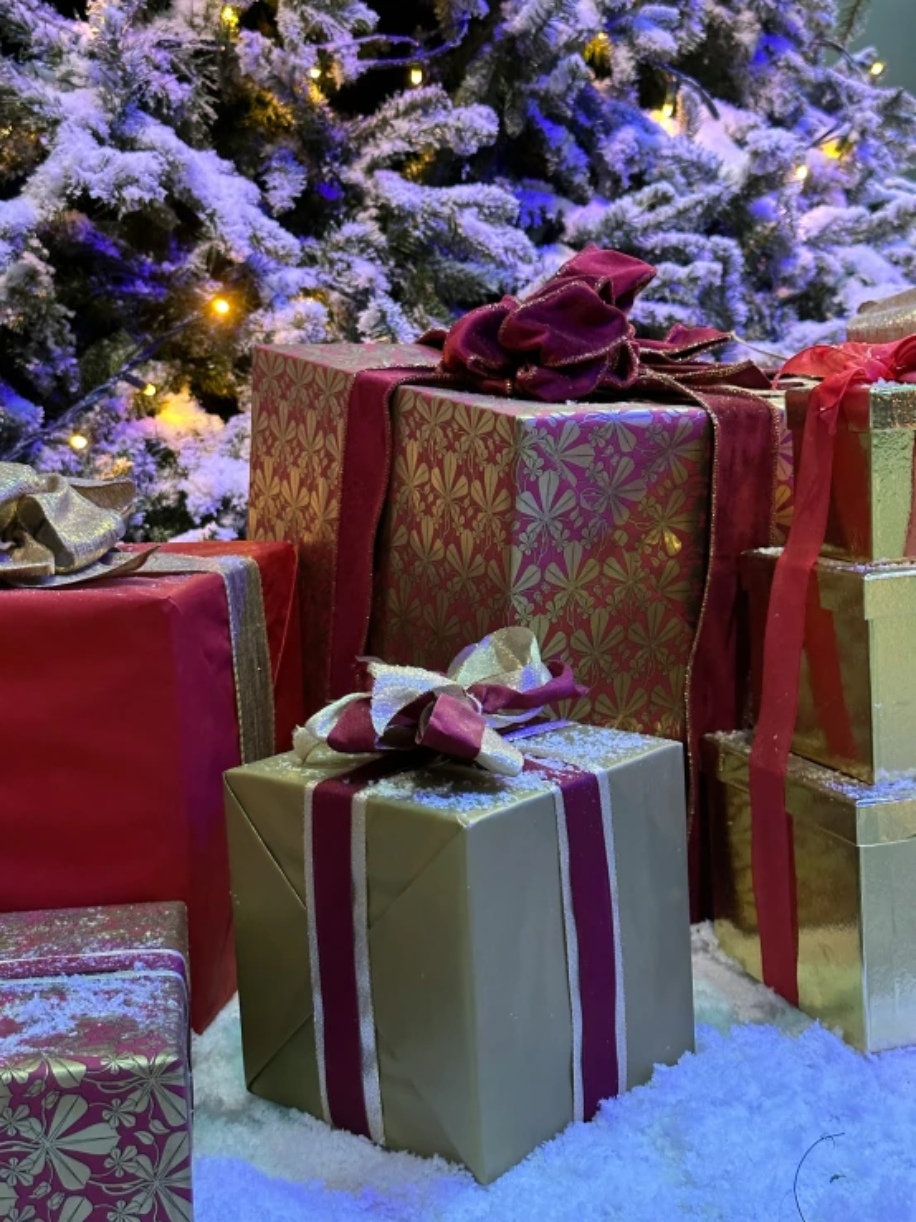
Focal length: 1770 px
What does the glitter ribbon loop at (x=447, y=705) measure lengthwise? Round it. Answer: approx. 0.2 metres
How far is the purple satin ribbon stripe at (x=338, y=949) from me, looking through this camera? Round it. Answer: approx. 1.4 metres
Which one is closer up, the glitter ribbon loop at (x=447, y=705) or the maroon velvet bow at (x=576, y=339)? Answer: the glitter ribbon loop
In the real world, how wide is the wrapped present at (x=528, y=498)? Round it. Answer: approx. 0.4 metres
